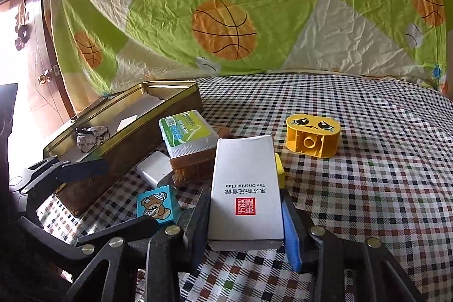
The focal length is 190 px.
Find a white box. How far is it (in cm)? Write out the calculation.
Position in the image: (245, 207)
Edge pixels: (211, 195), (279, 191)
Span in the image = sqrt((279 - 211)^2 + (195 - 191)^2) = 68 px
Actual span ≈ 3.9 cm
Depth = focal length * actual span / span in the image = 190 * 3.9 / 68 = 10.9 cm
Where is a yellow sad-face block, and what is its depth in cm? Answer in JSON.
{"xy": [314, 136], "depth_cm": 19.4}
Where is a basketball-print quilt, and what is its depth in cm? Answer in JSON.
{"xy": [140, 3], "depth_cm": 36.2}
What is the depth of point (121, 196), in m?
0.18
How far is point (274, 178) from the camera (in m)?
0.11
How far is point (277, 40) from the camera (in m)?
0.39
